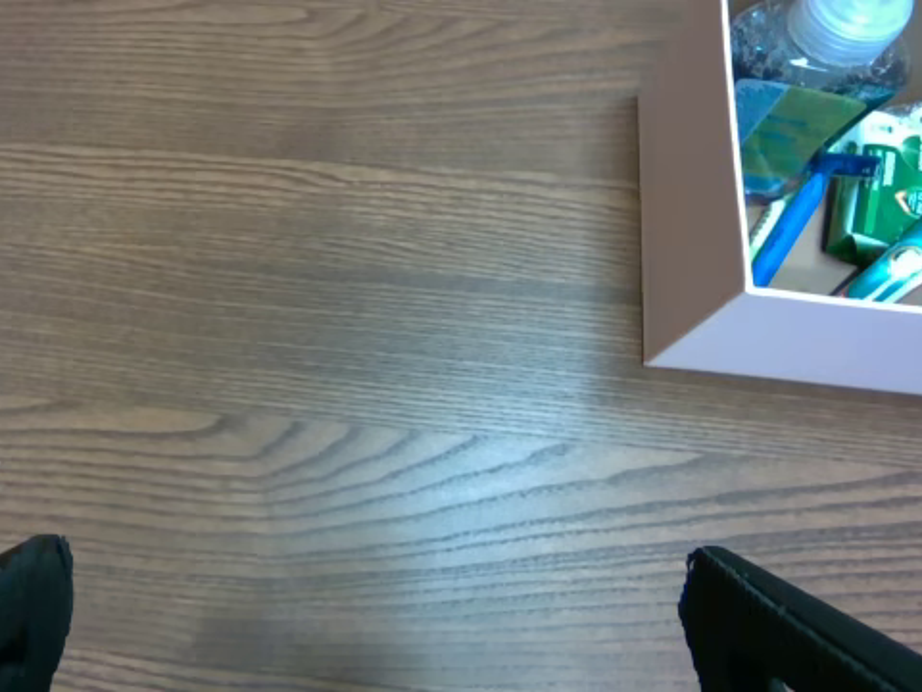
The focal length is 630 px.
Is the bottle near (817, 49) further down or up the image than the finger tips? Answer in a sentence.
In the image, the bottle near (817, 49) appears further up.
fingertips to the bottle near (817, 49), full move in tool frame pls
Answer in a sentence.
Using the gripper's own axes, the move from the fingertips to the bottle near (817, 49) is 7.3 inches right, 2.8 inches up and 8.7 inches forward.
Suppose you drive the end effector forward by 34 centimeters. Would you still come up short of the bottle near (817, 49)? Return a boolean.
false
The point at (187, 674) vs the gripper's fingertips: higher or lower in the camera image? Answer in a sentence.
In the camera image, the point at (187, 674) appears lower than the gripper's fingertips.
